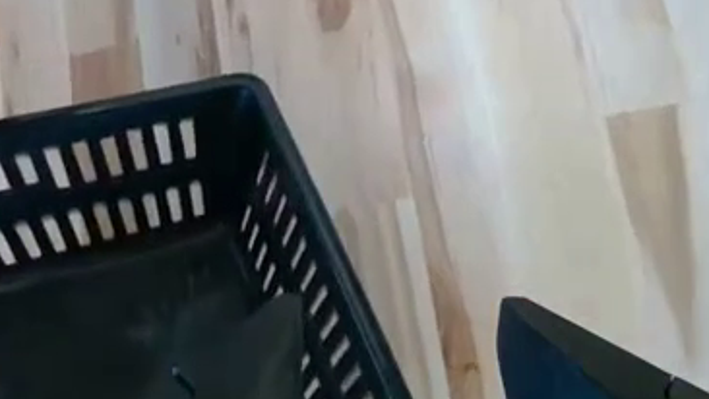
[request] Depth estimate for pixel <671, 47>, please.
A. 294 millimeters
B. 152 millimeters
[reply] A
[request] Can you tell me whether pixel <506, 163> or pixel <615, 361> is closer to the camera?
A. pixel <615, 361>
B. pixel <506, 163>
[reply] A
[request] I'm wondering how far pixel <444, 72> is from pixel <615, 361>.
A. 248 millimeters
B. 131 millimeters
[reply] A
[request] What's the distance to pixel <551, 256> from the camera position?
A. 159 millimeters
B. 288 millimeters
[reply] B
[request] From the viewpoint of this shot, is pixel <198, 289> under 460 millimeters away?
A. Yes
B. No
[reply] A
